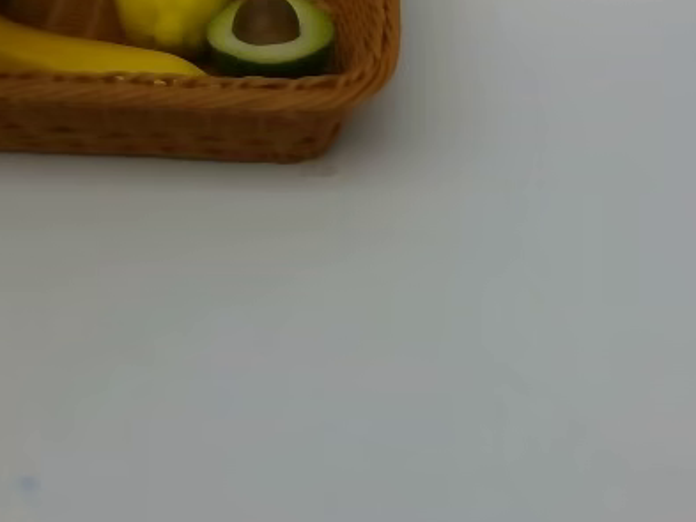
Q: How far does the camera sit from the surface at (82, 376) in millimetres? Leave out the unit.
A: 452
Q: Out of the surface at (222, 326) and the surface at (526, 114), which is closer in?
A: surface at (222, 326)
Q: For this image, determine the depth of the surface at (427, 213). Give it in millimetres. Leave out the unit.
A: 527
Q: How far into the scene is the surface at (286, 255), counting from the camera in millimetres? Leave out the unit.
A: 505
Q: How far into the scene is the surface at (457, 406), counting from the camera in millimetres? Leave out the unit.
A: 444
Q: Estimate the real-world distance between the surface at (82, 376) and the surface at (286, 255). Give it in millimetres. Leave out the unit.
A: 112
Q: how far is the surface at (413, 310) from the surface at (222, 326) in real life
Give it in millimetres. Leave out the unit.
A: 86
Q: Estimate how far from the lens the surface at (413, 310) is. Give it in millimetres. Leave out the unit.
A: 481
